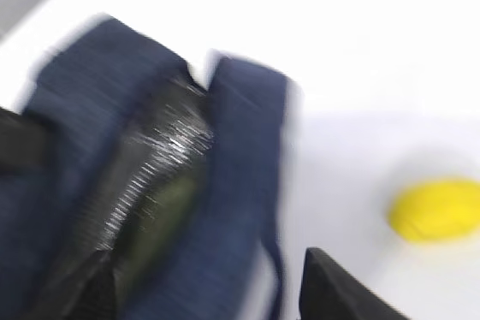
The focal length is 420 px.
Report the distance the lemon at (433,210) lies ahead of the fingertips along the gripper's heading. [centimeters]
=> 21.4 cm from the fingertips.
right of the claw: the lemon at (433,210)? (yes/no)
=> yes
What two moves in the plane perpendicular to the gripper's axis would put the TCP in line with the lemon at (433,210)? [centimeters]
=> It's 19.8 cm right and 9.1 cm down.
